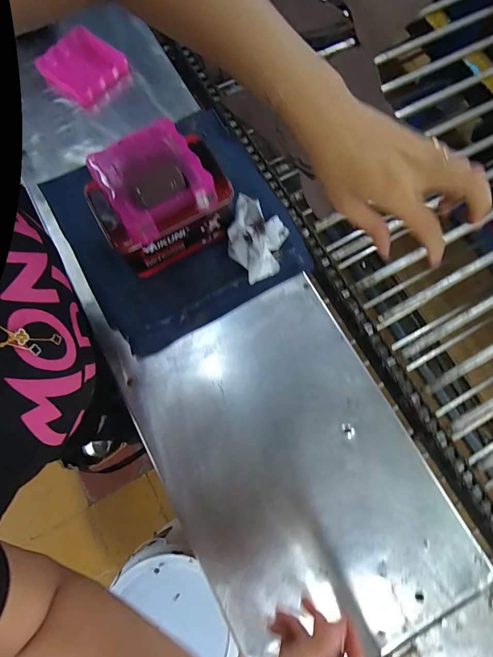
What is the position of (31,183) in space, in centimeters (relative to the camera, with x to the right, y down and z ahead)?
(-31.8, -21.4, 49.8)

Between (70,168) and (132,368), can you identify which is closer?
(132,368)

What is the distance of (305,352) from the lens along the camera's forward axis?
458 mm

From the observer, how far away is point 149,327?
0.448 metres

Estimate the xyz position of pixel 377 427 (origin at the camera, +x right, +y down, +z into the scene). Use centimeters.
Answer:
(17.0, 12.8, 43.8)

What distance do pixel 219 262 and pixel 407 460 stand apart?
35.8 cm

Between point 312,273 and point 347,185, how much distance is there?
242mm

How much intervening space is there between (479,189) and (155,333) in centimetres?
37.1

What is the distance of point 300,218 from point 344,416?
1.001 ft

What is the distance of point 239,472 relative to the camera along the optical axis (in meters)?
0.416

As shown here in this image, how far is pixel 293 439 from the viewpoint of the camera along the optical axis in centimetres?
43.1

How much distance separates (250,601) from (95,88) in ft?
2.480

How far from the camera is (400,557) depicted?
0.401 meters

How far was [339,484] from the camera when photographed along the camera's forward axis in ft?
1.372

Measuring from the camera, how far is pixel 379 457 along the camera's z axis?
428 mm

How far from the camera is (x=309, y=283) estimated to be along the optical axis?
0.482 m

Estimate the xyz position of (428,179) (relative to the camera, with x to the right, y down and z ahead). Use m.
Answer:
(0.134, -0.109, 0.247)

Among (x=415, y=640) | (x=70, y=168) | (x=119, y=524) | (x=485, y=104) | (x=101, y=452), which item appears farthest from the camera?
(x=119, y=524)

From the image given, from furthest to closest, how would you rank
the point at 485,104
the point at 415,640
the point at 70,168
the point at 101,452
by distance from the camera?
the point at 101,452, the point at 485,104, the point at 70,168, the point at 415,640

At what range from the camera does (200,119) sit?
0.521 metres

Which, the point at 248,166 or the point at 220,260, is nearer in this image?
the point at 220,260

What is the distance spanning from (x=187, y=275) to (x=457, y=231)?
16.18 inches

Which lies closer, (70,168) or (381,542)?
(381,542)
